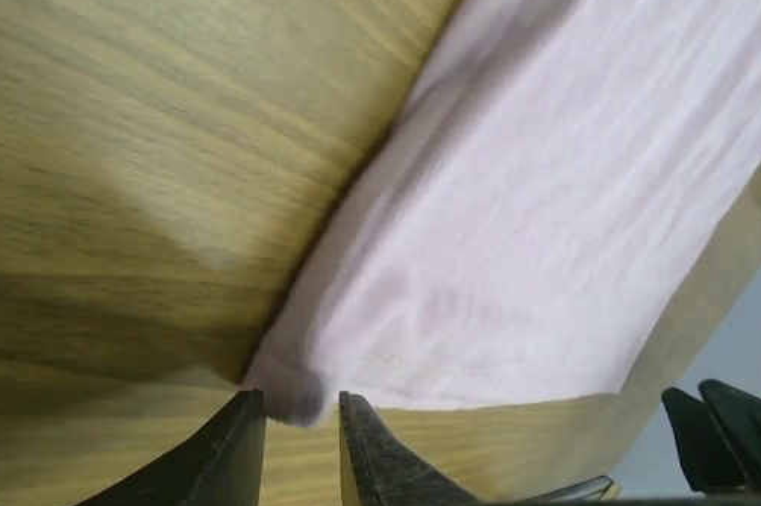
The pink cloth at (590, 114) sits 159 millimetres from the gripper's fingertips.
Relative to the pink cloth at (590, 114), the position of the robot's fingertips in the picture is lower.
